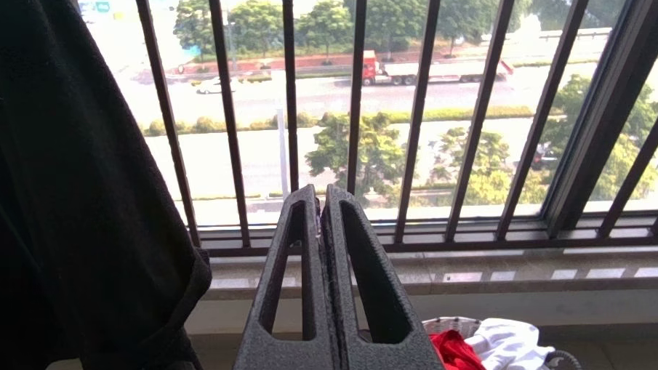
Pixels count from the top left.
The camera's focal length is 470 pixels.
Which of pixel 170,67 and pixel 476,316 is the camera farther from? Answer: pixel 476,316
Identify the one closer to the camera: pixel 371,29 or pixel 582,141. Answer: pixel 371,29
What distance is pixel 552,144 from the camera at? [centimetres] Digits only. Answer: 110.9
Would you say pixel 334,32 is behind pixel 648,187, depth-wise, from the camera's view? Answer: nope
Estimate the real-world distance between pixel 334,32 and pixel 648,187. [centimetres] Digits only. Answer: 86.2
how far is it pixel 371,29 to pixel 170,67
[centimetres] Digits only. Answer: 37.8
